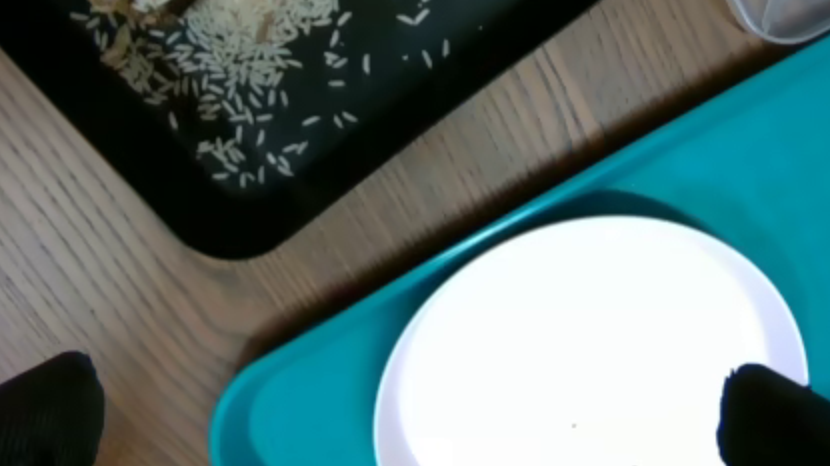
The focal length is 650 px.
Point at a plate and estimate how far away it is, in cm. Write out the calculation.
Location: (593, 369)
Opposite edges: (385, 367), (807, 367)
Apparent size = 807 − 385 = 422 px
Physical size ≈ 18.9 cm
Distance from the camera = focal length × physical size / apparent size = 650 × 18.9 / 422 = 29.1 cm
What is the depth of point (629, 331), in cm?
28.6
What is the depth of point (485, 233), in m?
0.264
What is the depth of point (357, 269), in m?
0.275
